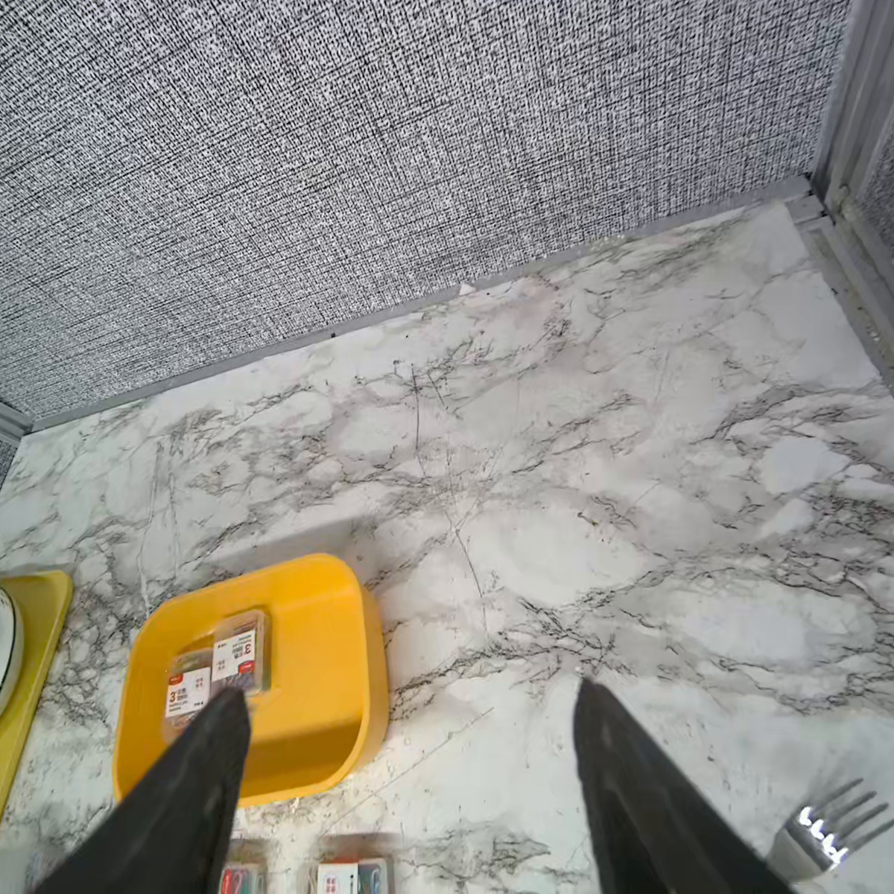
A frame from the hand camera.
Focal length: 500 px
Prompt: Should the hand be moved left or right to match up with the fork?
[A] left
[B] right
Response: [B]

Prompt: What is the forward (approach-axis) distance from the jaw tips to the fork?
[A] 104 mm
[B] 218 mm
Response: [A]

